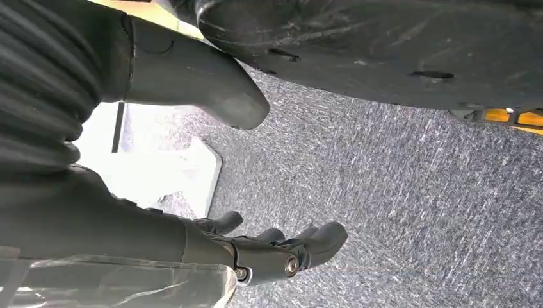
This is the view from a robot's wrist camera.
farther object (pixel [225, 169] | pixel [316, 274]): Pixel [225, 169].
which nearer pixel [166, 124] or pixel [486, 139]: Pixel [486, 139].
farther one between pixel [510, 263] and pixel [250, 294]: Pixel [250, 294].
depth of pixel [209, 131]: 41 in.
estimated 3D distance, pixel [486, 139] to pixel [510, 263]: 7 in.
3D distance between pixel [316, 274] and pixel [250, 294]: 11 in.
